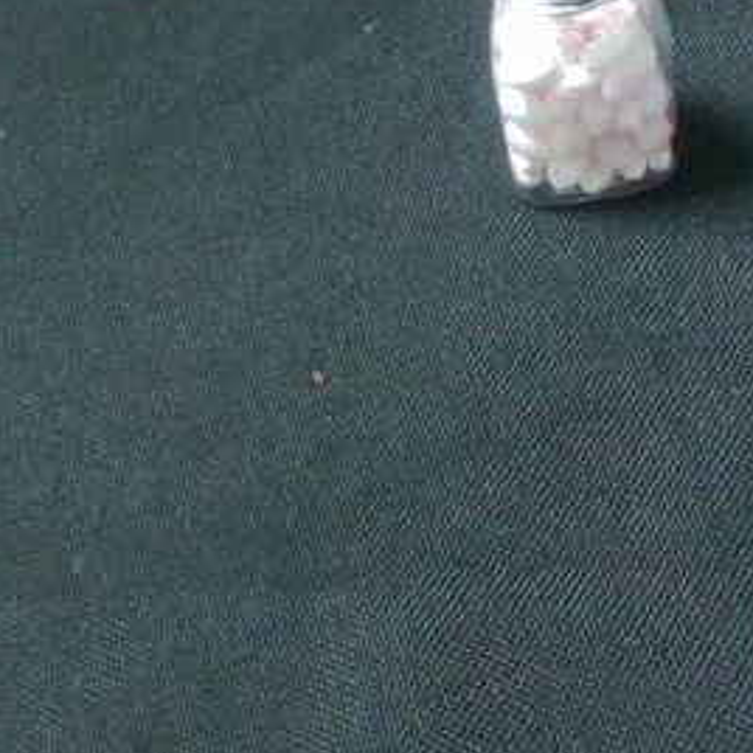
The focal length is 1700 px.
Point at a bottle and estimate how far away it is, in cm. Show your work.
Position in the image: (583, 40)
Endpoints: (494, 38), (671, 30)
Size in pixels = sqrt((671 - 494)^2 + (38 - 30)^2) = 177 px
Actual size ≈ 4.2 cm
Distance = focal length * actual size / size in pixels = 1700 * 4.2 / 177 = 40.3 cm
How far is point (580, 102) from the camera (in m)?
0.409
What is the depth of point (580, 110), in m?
0.411
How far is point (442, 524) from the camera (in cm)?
40.4
